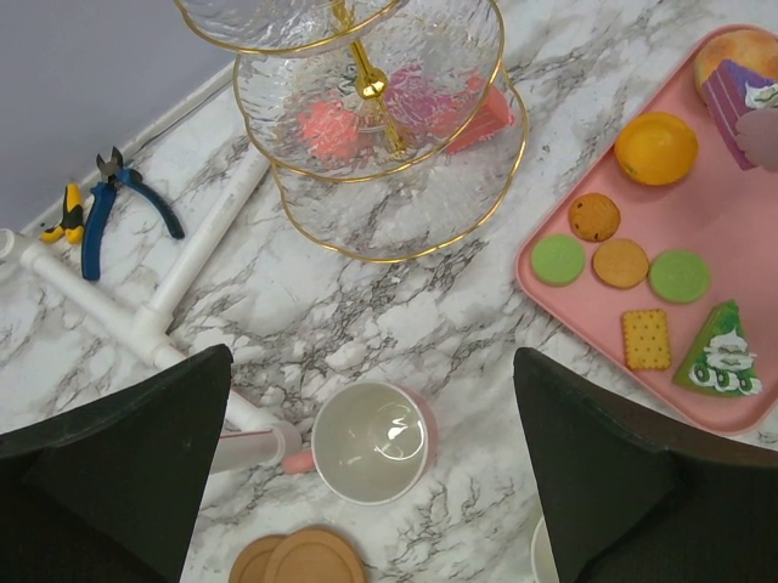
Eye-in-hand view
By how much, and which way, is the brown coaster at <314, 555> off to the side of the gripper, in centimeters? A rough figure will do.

Left: 6 cm.

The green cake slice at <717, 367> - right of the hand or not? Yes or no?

Yes.

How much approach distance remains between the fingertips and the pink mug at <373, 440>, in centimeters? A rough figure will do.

About 9 cm.

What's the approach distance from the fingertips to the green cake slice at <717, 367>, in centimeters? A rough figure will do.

About 10 cm.

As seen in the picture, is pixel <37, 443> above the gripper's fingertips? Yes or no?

No.

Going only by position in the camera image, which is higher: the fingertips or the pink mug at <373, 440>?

The fingertips.

